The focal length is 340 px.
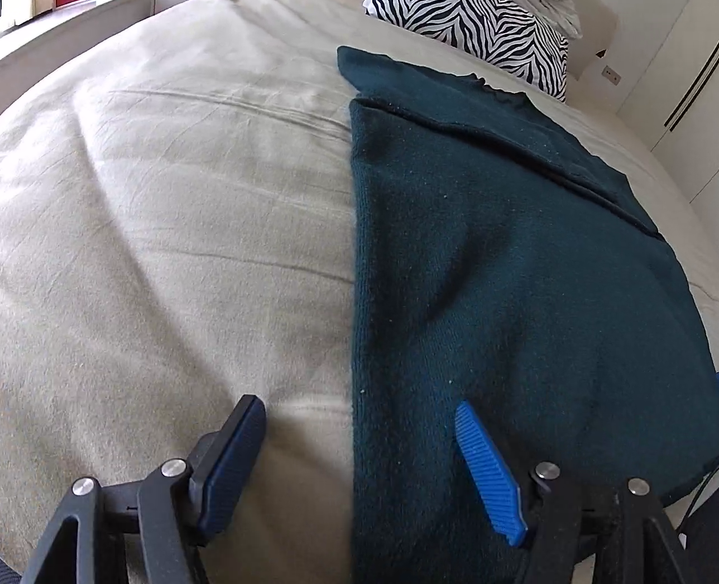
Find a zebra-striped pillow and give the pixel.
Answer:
(470, 19)

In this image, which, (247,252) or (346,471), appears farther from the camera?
(247,252)

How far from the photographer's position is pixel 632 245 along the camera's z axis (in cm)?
29.7

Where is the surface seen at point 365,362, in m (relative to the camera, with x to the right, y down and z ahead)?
(0.003, 0.028, 0.134)

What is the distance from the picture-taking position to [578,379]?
15.6cm

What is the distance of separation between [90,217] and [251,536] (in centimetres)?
16.5

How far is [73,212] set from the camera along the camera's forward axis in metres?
0.132

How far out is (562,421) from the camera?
0.139 metres

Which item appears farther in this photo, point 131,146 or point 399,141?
point 399,141

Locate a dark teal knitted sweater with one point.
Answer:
(515, 281)

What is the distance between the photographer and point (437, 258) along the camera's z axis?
180mm

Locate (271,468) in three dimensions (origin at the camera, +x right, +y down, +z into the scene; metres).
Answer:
(-0.031, 0.060, 0.104)

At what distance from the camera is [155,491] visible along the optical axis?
5.9 cm

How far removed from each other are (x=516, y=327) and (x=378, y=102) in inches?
8.32

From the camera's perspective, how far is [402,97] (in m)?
0.277

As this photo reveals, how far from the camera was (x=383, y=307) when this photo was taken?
5.95 inches

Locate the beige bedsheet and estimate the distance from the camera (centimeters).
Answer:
(135, 236), 13.7 centimeters

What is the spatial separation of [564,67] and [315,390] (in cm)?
109.4

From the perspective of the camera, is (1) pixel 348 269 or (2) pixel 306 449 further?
(1) pixel 348 269

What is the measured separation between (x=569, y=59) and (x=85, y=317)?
2.341 metres
